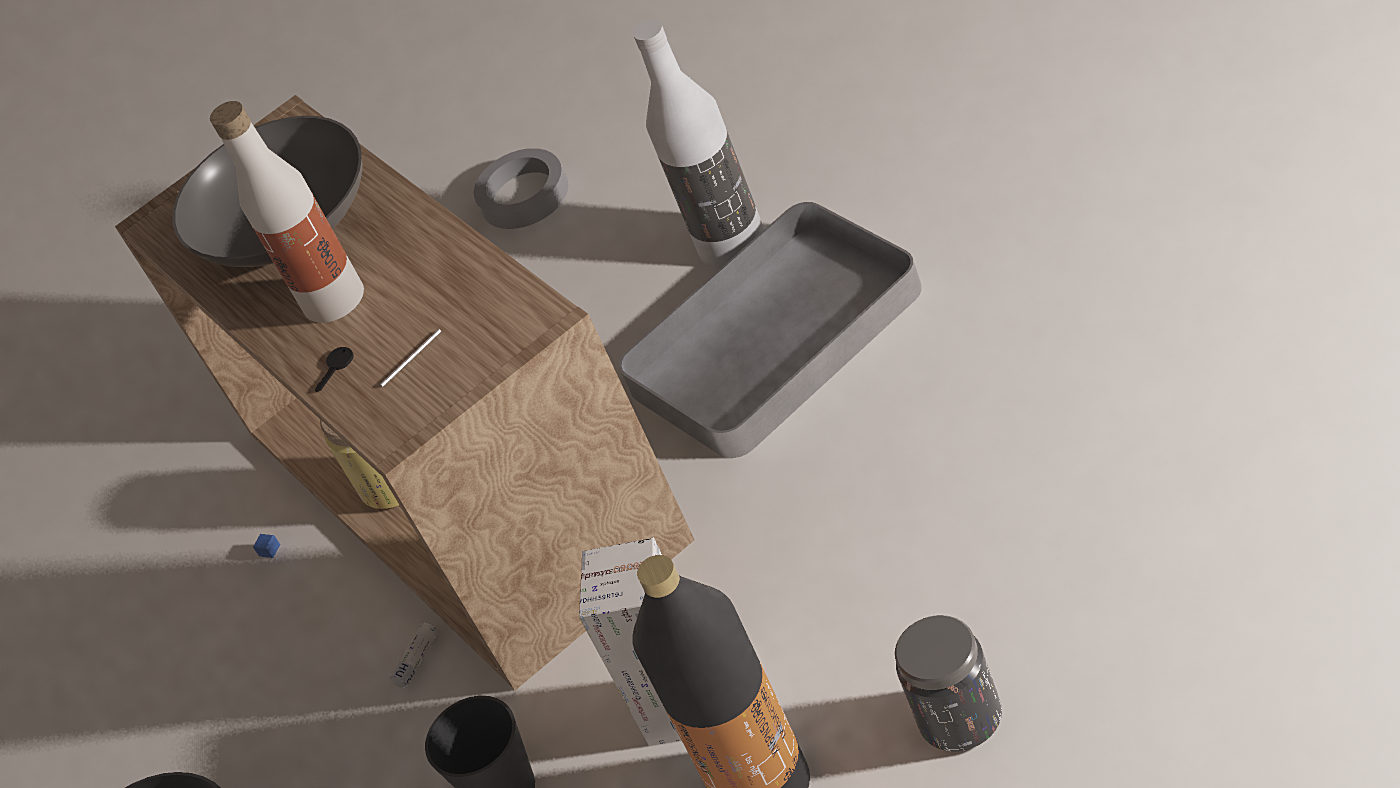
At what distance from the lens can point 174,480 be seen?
8.422ft

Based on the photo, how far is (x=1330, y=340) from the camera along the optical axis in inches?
87.81

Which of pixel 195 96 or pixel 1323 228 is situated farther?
pixel 195 96

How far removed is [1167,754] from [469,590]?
62.7 cm

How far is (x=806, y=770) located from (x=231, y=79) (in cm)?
139.7

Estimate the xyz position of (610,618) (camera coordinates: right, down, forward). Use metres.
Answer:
(-0.075, 0.189, 2.009)

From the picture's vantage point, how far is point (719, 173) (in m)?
2.45

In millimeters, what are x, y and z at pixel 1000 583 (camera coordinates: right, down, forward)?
(271, 171, 2154)

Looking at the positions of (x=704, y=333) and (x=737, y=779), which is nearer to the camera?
(x=737, y=779)

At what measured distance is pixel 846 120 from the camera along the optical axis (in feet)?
8.66

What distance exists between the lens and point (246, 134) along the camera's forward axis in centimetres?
202.7

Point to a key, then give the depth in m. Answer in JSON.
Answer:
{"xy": [336, 363], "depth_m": 2.117}

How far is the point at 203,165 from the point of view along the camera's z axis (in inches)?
90.54

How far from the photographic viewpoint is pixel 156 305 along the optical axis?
2777 mm

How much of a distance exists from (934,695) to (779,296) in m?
0.62

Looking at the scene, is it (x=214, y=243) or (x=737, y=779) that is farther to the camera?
(x=214, y=243)

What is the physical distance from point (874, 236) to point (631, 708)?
60.6 centimetres

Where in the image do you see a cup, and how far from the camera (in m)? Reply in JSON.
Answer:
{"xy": [479, 746], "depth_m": 2.161}

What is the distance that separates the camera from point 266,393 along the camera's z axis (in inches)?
100.27
